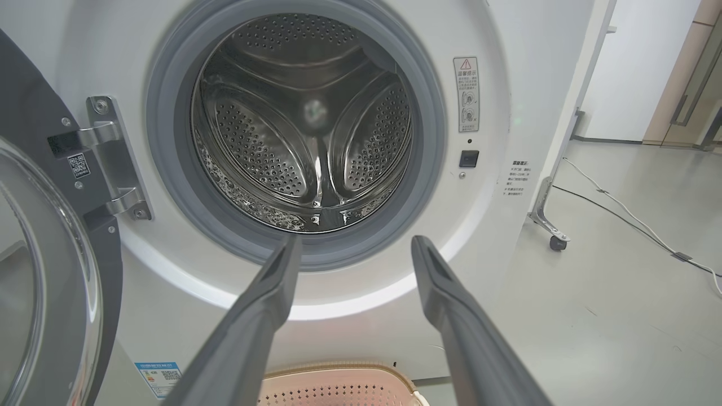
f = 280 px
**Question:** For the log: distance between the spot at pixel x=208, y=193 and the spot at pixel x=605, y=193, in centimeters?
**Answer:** about 204.0 cm

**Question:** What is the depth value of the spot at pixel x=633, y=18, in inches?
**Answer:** about 89.2 in

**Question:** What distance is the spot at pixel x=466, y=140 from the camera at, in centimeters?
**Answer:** about 29.3 cm

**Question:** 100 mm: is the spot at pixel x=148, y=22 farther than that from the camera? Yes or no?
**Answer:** yes

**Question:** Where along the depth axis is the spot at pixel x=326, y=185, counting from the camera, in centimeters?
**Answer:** about 71.7 cm

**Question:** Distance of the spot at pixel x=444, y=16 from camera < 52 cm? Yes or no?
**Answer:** yes

